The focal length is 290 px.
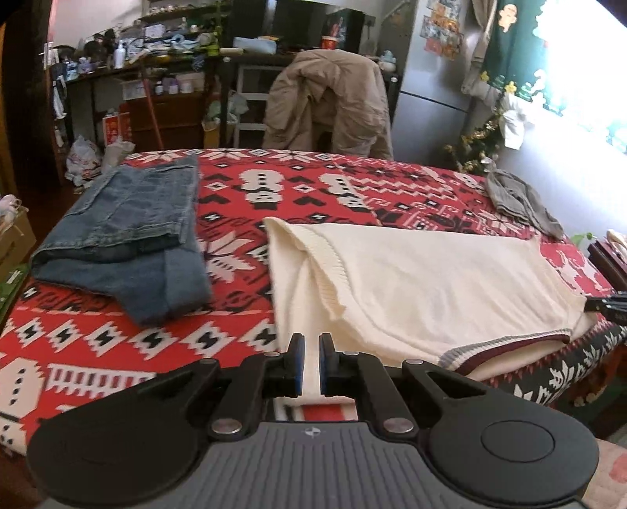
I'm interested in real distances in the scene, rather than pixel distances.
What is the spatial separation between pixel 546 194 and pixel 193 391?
1575 millimetres

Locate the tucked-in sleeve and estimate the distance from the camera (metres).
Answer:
(325, 274), 0.252 metres

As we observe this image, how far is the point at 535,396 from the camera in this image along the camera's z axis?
0.633 feet

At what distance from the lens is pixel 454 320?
241 millimetres

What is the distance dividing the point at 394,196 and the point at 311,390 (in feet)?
1.224

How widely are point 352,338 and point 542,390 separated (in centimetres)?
20.1

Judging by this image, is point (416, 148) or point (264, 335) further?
point (416, 148)

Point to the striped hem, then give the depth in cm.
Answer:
(510, 344), 21.4 cm

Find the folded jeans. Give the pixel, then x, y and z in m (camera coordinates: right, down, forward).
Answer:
(129, 234), at (-0.172, -0.036, 0.230)

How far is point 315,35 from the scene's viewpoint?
4.674ft

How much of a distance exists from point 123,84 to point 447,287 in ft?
6.429

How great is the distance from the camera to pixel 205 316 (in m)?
0.218

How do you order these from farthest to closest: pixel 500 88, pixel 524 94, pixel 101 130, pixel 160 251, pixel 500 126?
1. pixel 101 130
2. pixel 500 126
3. pixel 500 88
4. pixel 524 94
5. pixel 160 251

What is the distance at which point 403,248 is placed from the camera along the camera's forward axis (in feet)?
1.014

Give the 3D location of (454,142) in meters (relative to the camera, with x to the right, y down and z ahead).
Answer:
(0.902, -0.837, 1.578)

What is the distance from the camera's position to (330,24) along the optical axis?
1.399 metres

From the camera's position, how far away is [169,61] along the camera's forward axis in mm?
1171

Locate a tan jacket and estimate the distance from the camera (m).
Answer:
[325, 101], 1.031 m

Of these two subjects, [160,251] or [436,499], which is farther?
[160,251]

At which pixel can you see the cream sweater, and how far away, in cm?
[431, 274], 28.2 cm

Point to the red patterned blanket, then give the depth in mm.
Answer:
[98,344], 175 mm

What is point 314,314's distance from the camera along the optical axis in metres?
0.223

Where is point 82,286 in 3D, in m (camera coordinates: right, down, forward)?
(-0.206, 0.012, 0.199)
